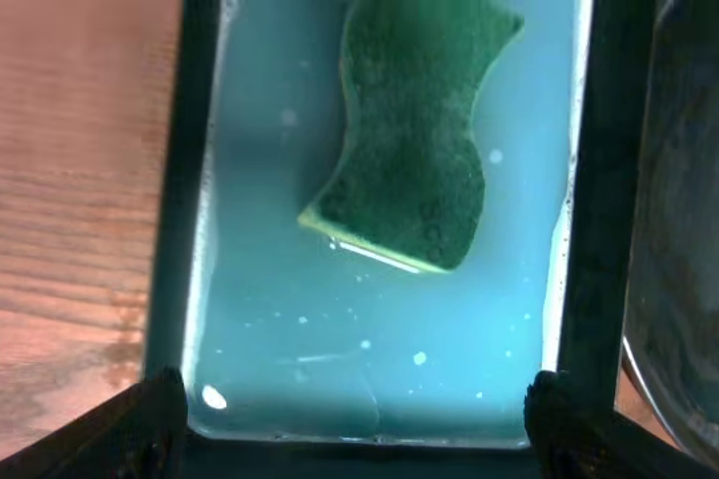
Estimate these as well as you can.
Aligning the TCP with the dark green sponge located at (414,133) requires a shift to the right.
Looking through the wrist camera, the vertical separation between the gripper's forward line and the dark green sponge located at (414,133) is 34 mm up.
For the fingertips to be even with the dark green sponge located at (414,133), the arm must advance 106 mm.
